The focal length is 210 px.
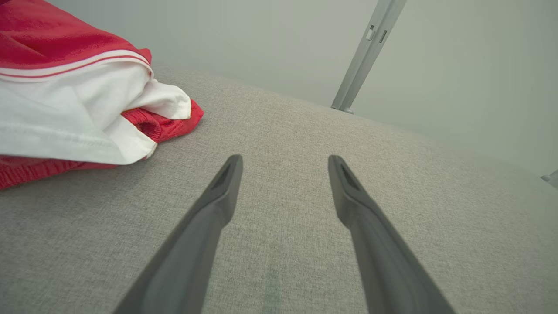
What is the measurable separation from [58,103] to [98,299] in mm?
121

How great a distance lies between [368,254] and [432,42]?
0.701 metres

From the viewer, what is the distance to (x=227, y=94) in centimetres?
31.6

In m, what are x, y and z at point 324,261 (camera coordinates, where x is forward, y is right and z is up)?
(0.174, 0.037, -0.091)

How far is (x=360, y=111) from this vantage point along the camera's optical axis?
0.692 meters

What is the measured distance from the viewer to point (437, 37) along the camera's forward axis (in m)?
0.549

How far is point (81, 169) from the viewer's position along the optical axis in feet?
0.550

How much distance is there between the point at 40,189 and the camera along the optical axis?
0.502 ft

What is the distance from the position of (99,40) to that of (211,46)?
17.73 inches

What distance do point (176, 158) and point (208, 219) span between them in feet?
0.498

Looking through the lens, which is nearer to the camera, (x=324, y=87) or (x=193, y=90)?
(x=193, y=90)

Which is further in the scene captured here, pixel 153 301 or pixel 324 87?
pixel 324 87

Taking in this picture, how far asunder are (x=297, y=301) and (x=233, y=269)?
0.050m

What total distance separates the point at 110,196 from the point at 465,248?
34.4cm

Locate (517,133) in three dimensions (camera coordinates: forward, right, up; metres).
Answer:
(0.719, 0.853, 0.060)

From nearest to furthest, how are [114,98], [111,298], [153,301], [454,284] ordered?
[153,301] < [111,298] < [114,98] < [454,284]

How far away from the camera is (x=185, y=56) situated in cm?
59.6

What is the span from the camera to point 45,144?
0.371 feet

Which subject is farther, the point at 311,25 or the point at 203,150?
the point at 311,25

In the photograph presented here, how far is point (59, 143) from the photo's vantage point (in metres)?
0.119

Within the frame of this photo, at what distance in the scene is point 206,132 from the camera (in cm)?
24.4

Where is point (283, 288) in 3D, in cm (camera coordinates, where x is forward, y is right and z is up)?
(15.3, 0.3, -10.0)

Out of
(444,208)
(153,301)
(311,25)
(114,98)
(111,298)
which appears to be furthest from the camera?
(311,25)
